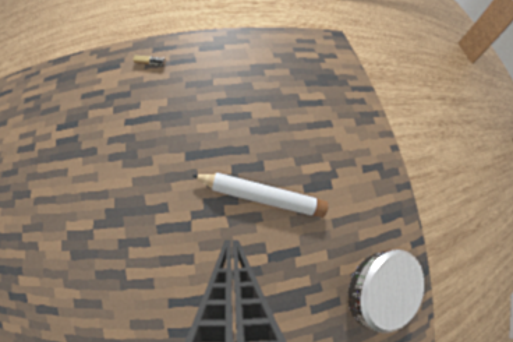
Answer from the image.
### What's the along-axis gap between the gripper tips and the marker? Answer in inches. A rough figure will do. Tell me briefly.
It's 4 in.

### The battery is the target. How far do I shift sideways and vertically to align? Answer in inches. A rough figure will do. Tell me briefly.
Shift 4 in left and 5 in up.

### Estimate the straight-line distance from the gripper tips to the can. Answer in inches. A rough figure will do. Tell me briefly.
Close to 7 in.

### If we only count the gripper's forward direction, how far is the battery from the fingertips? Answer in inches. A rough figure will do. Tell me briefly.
8 in ahead.

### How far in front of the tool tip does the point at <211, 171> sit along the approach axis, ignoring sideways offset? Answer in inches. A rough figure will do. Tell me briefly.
5 in from the fingertips.

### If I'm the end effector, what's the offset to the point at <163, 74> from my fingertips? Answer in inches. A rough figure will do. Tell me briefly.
Move 3 in left, 4 in up and 8 in forward.

